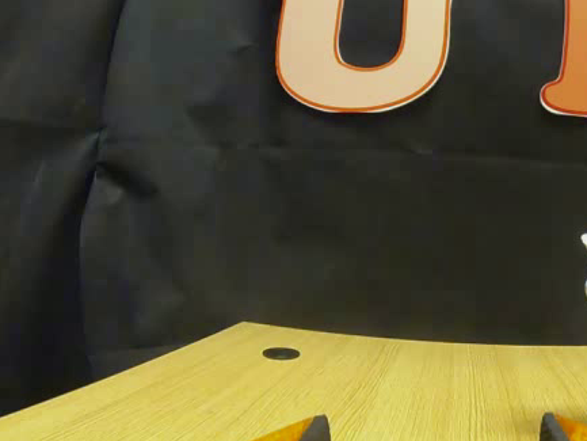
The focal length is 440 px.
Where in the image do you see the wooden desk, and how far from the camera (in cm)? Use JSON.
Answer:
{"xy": [433, 387], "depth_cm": 49.8}

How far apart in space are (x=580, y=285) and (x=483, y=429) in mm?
339

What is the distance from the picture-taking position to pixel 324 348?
65.9 cm

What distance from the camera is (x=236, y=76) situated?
2.281 ft

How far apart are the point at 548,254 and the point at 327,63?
1.563 ft

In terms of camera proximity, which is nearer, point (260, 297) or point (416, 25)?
point (416, 25)

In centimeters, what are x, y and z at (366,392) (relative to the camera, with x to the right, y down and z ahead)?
(8.0, 24.4, 49.9)

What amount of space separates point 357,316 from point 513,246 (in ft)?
0.939

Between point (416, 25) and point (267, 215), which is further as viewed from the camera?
point (267, 215)

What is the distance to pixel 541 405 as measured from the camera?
1.374 ft

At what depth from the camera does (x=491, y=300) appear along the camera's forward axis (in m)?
0.612

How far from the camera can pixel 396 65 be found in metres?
0.587

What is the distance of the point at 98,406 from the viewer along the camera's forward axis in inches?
16.86

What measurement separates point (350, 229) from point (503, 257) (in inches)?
9.50

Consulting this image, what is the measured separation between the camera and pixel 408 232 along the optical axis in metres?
0.635

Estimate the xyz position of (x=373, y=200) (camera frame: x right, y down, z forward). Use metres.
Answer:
(0.119, -0.035, 0.644)

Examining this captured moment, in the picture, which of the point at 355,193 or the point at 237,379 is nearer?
the point at 237,379

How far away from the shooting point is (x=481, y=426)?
38.6 cm
